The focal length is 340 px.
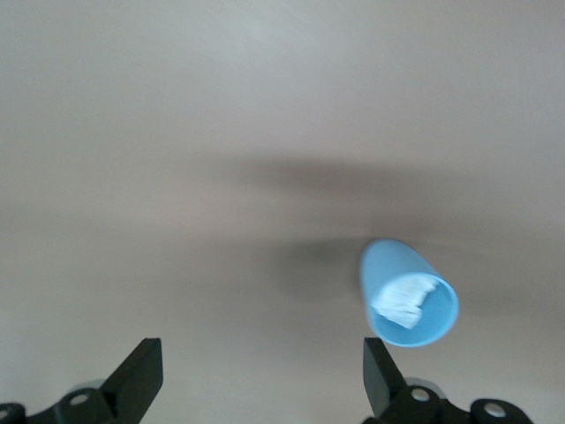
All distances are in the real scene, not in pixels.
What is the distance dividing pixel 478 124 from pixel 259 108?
0.750 ft

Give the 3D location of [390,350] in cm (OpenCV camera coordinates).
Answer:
(14.0, 17.8, 45.1)

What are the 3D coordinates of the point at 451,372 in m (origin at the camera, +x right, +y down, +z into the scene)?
(0.227, 0.213, 0.462)

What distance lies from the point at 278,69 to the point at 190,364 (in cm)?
39.3

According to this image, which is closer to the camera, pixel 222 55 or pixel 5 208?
pixel 222 55

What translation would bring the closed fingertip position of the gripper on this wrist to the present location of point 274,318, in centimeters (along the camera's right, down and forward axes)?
(-0.4, 6.9, 27.5)

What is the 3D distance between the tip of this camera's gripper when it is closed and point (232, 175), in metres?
0.243

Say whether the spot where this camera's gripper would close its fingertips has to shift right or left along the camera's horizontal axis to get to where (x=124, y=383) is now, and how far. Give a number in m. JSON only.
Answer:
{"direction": "left", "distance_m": 0.045}

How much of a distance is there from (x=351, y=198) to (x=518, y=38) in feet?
0.720

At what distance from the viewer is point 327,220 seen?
0.392 meters

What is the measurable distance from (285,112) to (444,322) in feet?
0.840

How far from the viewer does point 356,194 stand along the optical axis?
381 mm

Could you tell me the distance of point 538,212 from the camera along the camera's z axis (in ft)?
1.257

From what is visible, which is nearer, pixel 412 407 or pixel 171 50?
pixel 412 407

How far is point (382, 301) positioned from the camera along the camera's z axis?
1.060ft

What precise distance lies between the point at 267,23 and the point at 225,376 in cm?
43.9

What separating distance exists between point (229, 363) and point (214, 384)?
45mm

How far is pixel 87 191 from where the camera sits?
0.387 metres

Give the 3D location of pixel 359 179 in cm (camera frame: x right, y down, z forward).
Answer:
(8.2, -4.0, 37.5)

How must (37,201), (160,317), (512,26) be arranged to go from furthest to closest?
(160,317)
(37,201)
(512,26)

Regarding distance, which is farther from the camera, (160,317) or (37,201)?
(160,317)

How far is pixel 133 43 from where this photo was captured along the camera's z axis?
334mm

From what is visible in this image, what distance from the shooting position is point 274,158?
0.370 metres

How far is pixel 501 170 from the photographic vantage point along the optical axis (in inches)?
14.47

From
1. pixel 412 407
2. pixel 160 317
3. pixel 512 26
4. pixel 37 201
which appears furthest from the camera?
pixel 160 317

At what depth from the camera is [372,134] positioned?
35.9 centimetres

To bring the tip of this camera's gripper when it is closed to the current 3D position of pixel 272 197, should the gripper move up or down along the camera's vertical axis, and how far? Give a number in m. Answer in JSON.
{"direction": "up", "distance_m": 0.083}
